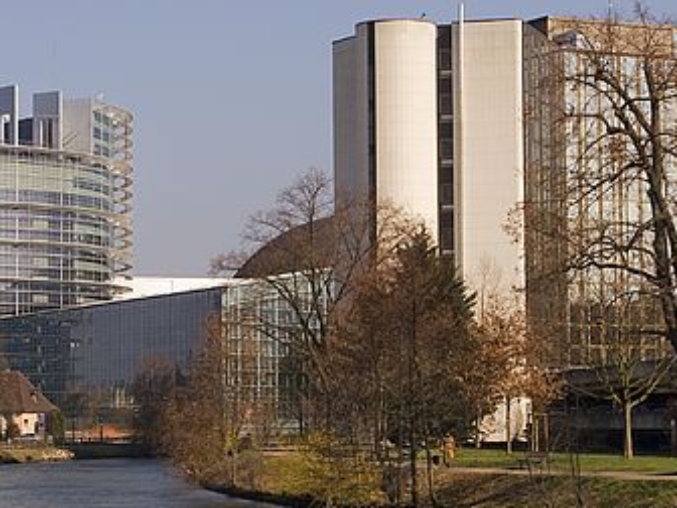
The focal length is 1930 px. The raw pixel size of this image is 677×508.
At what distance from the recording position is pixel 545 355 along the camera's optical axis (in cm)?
7453

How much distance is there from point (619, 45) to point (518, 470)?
1775cm

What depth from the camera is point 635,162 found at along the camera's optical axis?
179ft

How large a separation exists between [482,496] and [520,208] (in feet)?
37.3

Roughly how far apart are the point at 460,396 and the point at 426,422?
7.20 feet

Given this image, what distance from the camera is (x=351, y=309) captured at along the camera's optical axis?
260 feet

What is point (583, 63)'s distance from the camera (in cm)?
5592

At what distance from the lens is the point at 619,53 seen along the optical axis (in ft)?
179

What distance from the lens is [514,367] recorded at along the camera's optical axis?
7648 cm

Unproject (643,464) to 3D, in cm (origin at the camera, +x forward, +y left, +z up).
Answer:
(6927, -1100, -760)

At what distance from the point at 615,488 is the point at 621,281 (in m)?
12.5

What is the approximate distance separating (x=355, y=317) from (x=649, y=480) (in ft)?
69.9

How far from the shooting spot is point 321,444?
72.1 m

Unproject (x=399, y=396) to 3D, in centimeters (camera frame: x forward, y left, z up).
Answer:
(6679, -213, -490)

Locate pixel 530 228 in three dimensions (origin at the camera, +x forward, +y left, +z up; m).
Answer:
(55.06, -5.50, 0.72)

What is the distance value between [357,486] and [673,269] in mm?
18065

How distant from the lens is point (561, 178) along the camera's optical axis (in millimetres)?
66425

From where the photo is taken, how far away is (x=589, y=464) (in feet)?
230
